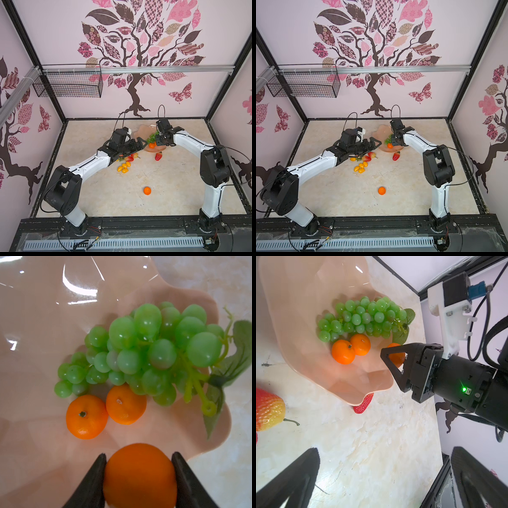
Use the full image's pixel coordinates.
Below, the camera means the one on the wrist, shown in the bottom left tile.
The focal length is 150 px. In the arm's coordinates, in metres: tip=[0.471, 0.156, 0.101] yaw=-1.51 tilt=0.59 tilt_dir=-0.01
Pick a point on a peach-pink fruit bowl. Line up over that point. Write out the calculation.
Peach-pink fruit bowl: at (5, 366)
Going straight down, the gripper lands at: (141, 462)
Error right in the picture ~ -0.141 m
Error up in the picture ~ 0.070 m
Picture right, in the arm's axes = (cos(yaw), sin(yaw)) = (cos(-1.51), sin(-1.51)) = (0.061, -0.998)
Picture up, in the arm's axes = (-sin(yaw), cos(yaw)) = (0.998, 0.061)
Move = error right * picture right + error up * picture up = -0.141 * (0.061, -0.998) + 0.070 * (0.998, 0.061) = (0.061, 0.145) m
Goal = tip + move = (0.471, 0.156) + (0.061, 0.145) = (0.532, 0.301) m
Length of the move = sqrt(0.061**2 + 0.145**2) = 0.157 m
Lined up before moving (within 0.02 m)? 0.157 >= 0.02, so no
